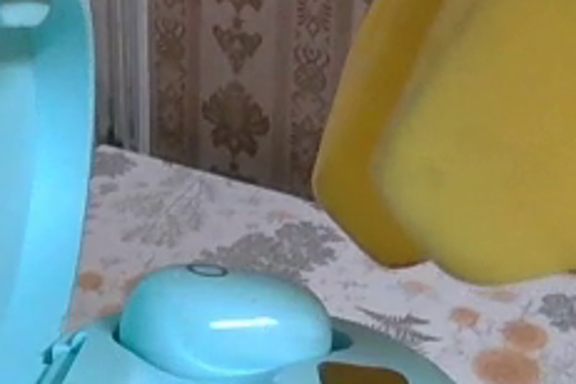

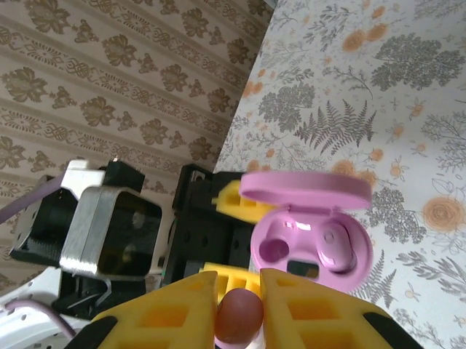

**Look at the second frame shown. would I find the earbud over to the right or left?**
right

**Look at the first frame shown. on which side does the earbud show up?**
left

